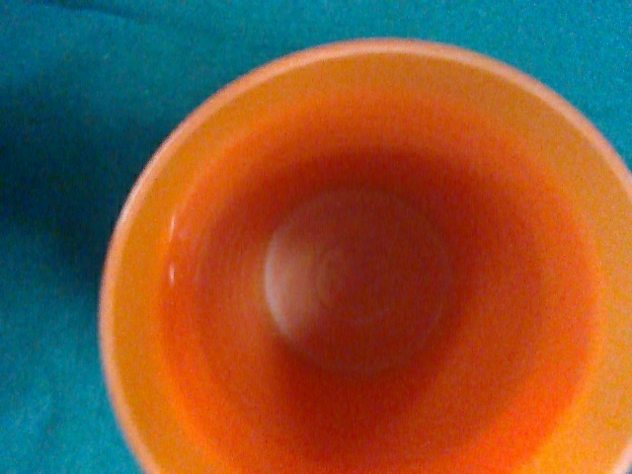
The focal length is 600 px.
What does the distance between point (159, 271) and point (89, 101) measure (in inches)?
4.82

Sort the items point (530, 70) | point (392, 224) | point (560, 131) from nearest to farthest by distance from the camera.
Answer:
1. point (560, 131)
2. point (392, 224)
3. point (530, 70)

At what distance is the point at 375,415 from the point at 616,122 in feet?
0.419

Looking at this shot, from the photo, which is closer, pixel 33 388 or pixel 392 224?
pixel 392 224

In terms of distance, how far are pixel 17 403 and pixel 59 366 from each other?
0.019 m

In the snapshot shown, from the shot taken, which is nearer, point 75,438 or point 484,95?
point 484,95

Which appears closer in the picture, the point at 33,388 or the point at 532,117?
the point at 532,117

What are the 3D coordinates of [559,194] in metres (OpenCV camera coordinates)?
(0.038, -0.007, 0.094)

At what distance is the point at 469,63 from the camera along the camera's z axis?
0.079 meters

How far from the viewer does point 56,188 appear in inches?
7.79

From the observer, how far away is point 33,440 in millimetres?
200

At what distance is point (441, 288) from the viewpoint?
0.159 meters

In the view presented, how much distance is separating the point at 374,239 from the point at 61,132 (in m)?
0.109

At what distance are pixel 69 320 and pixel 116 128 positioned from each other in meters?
0.065

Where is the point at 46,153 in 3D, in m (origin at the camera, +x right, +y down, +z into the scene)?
(-0.087, -0.027, 0.198)

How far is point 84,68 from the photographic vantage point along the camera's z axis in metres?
0.197

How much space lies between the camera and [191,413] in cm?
9.7

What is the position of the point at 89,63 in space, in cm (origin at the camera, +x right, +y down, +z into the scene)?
(-7.3, -5.6, 19.7)

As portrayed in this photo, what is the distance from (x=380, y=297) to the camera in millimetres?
167

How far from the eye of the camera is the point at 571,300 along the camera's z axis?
99 mm

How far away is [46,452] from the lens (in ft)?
0.656

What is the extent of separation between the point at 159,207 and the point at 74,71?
13.1 cm

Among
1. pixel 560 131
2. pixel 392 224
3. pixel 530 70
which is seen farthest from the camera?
pixel 530 70
